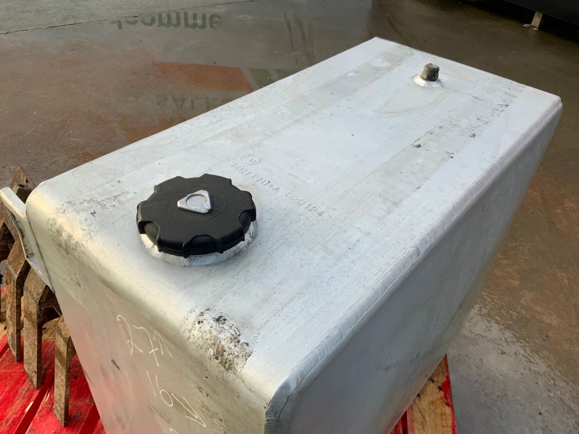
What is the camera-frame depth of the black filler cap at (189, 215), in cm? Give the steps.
Opposite edges: (136, 215), (256, 215)
Real size across the line of sight ≈ 10.4 cm
Size in pixels = 256 - 136 = 120 px
Focal length ≈ 480 px
Depth = focal length × real size / size in pixels = 480 × 10.4 / 120 = 41.6 cm
